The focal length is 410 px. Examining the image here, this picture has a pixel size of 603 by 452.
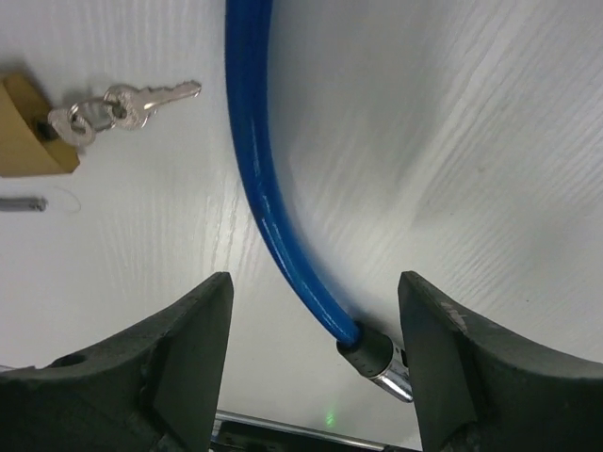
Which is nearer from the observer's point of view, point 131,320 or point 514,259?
point 514,259

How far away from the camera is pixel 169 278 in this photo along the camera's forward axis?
21.2 centimetres

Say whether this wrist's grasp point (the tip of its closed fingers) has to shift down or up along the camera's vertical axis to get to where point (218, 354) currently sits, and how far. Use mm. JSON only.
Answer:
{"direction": "down", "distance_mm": 21}

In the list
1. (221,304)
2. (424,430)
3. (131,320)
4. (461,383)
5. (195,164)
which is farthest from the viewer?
(131,320)

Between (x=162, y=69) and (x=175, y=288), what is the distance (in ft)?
0.404

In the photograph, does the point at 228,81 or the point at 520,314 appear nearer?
the point at 228,81

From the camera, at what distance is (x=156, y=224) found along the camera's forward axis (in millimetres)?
184

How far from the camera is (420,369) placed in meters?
0.114

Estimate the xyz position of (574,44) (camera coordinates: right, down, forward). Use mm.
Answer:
(75, -50, 107)

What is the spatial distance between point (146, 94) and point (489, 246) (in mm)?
142

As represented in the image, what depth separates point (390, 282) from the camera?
0.191m

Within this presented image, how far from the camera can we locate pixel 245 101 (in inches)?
4.92

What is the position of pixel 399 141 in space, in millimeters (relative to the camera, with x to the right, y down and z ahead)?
(33, -29, 137)

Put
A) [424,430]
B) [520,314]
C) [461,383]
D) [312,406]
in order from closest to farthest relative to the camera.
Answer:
[461,383] < [424,430] < [520,314] < [312,406]

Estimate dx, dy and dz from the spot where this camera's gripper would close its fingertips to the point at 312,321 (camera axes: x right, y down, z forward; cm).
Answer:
(0.1, 3.4, 7.6)

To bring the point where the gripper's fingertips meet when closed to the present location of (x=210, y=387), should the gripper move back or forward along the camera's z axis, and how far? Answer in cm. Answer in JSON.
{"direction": "back", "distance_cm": 3.0}

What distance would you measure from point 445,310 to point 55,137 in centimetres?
14.3

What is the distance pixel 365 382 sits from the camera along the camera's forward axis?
0.895 ft

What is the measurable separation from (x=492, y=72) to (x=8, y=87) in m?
0.149

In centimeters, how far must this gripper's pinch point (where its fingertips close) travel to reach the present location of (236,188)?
4.8

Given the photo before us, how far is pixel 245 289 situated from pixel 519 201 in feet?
0.439

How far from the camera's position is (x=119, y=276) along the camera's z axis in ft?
0.713

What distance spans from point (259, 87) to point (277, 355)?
0.604ft

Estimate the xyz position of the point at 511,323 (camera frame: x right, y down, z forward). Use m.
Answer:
(0.108, 0.050, 0.203)

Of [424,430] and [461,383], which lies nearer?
[461,383]

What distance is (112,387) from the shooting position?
0.064 meters

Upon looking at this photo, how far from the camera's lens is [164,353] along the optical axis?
0.084 meters
